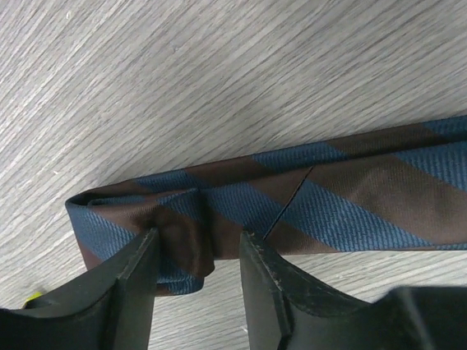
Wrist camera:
- lateral move to align with the fabric near x=440, y=184: 7.8 cm right
